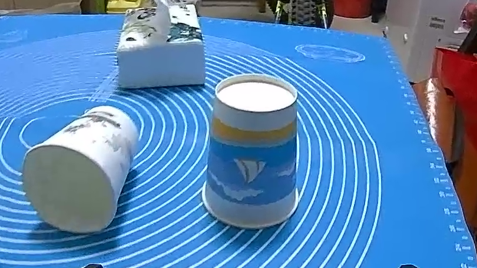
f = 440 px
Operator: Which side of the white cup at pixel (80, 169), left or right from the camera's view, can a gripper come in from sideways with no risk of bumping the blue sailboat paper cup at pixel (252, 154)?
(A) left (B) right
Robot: A
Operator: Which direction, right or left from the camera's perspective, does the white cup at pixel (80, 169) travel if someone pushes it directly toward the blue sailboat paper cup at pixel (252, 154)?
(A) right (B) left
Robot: A
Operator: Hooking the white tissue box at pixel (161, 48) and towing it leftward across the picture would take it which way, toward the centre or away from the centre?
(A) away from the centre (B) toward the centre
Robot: A
